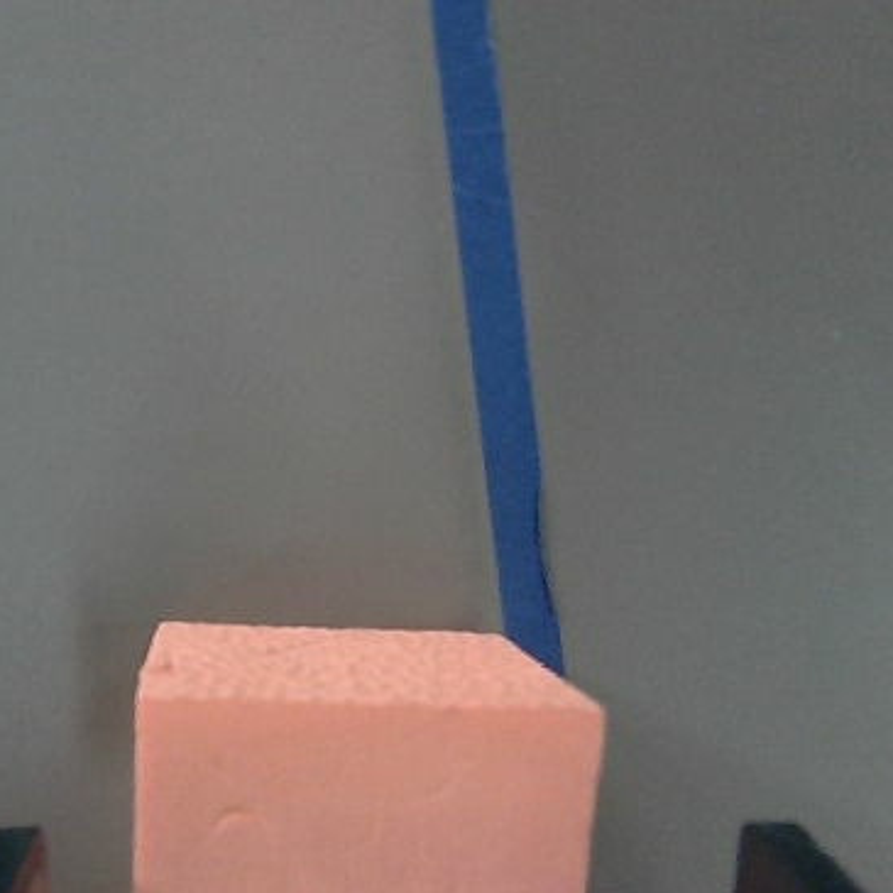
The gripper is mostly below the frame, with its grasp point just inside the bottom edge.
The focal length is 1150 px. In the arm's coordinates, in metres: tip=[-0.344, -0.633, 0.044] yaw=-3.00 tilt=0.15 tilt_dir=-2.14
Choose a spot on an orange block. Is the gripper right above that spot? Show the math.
Orange block: at (365, 806)
Spot straight below the gripper: (388, 861)
Offset right in the image ≈ -0.005 m
Offset up in the image ≈ 0.013 m
Image right, in the arm's axes = (cos(yaw), sin(yaw)) = (cos(-3.00), sin(-3.00)) = (-0.990, -0.141)
Image up, in the arm's axes = (-sin(yaw), cos(yaw)) = (0.141, -0.990)
Move = offset right × image right + offset up × image up = -0.005 × (-0.990, -0.141) + 0.013 × (0.141, -0.990) = (0.007, -0.012) m
Target = tip + move = (-0.344, -0.633) + (0.007, -0.012) = (-0.337, -0.645) m
Length of the move = √(0.007² + (-0.012)²) = 0.014 m
Lined up (within 0.02 m)? 0.014 < 0.02, so yes
